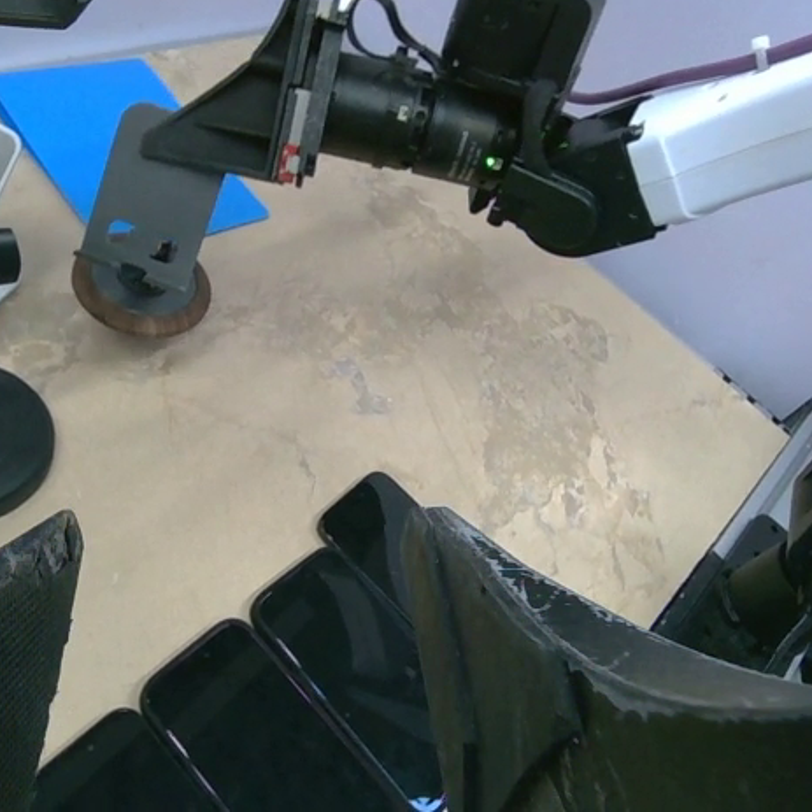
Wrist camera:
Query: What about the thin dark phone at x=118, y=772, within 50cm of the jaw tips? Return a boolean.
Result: true
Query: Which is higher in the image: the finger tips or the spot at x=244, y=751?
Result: the finger tips
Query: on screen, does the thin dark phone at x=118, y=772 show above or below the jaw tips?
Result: below
